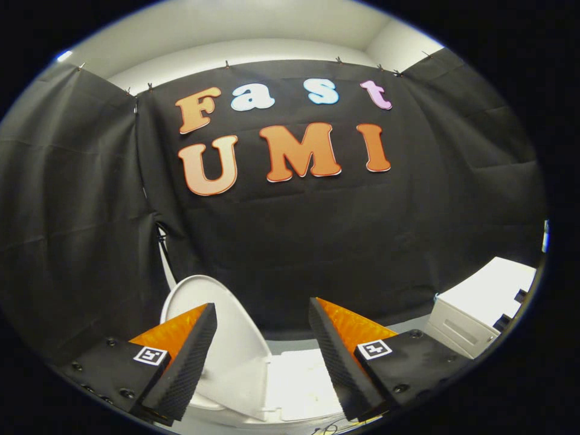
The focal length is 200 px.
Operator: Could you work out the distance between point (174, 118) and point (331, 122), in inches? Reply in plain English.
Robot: Taking depth into account, point (174, 118) and point (331, 122) are 37.1 in apart.
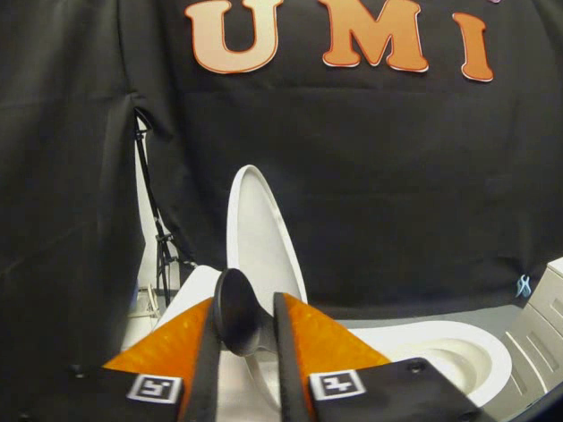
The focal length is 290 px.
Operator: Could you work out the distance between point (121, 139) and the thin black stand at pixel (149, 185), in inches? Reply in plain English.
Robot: Taking depth into account, point (121, 139) and the thin black stand at pixel (149, 185) are 11.4 in apart.
